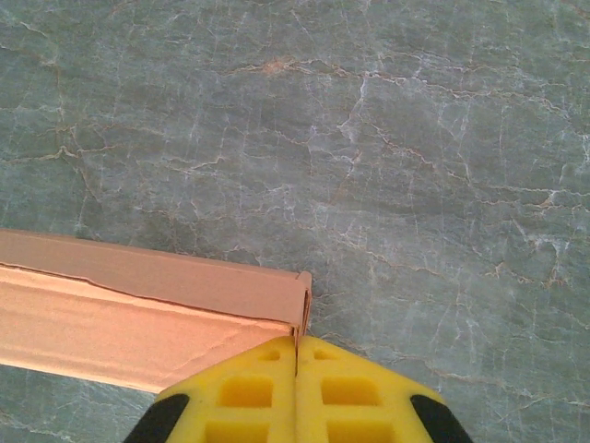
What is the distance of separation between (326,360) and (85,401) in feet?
0.672

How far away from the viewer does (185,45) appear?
24.9 cm

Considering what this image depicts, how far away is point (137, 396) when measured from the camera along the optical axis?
0.211 metres

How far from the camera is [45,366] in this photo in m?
0.113

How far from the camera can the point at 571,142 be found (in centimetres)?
22.9

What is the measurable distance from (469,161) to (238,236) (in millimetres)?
154

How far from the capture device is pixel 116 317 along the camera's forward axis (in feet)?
0.351

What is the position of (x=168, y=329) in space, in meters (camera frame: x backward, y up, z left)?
(-0.107, -0.033, 0.039)

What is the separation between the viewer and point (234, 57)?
0.246 metres

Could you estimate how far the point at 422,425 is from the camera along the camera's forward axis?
0.056m

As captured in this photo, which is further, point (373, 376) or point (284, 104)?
point (284, 104)

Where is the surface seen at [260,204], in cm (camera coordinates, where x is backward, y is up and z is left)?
(-22.8, 0.9, 2.4)

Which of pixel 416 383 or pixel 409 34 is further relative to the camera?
pixel 409 34

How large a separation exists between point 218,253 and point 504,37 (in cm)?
23.9

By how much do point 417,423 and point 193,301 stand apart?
0.070 metres

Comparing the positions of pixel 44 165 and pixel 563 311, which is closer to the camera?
pixel 563 311

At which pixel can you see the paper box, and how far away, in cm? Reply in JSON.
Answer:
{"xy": [139, 305], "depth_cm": 10.6}

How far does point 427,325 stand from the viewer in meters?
0.213
